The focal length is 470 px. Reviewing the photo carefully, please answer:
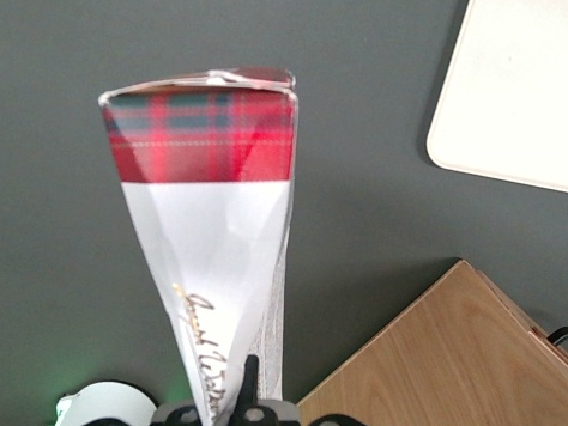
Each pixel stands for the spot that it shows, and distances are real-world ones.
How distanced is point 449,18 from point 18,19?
493 mm

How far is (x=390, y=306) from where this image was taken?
65.2 cm

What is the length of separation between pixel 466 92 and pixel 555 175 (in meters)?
0.156

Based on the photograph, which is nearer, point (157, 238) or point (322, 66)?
point (157, 238)

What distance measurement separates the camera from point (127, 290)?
2.131 feet

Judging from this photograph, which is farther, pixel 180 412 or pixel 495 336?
pixel 495 336

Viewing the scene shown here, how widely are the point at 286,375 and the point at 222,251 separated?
0.624 m

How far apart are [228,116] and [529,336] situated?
45.1 cm

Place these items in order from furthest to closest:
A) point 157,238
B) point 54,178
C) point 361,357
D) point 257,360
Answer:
point 361,357 > point 54,178 > point 257,360 > point 157,238

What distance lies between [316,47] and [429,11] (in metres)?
0.129

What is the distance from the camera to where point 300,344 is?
0.675 metres

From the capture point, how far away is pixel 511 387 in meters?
0.432

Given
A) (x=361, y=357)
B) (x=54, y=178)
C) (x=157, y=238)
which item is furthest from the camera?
(x=361, y=357)

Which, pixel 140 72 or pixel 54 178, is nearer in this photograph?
pixel 140 72

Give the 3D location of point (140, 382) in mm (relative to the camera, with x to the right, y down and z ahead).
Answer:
(-223, 263, 702)

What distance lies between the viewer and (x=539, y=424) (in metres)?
0.387

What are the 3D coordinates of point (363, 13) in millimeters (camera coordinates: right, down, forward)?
(88, -222, 528)

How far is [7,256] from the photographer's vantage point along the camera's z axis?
24.95 inches

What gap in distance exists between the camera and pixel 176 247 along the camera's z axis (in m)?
0.113

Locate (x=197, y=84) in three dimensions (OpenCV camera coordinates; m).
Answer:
(-0.021, -0.030, 0.110)

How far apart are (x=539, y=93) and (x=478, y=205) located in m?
0.145

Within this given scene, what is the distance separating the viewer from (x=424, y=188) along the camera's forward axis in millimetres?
596

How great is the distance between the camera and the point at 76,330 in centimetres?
67.2
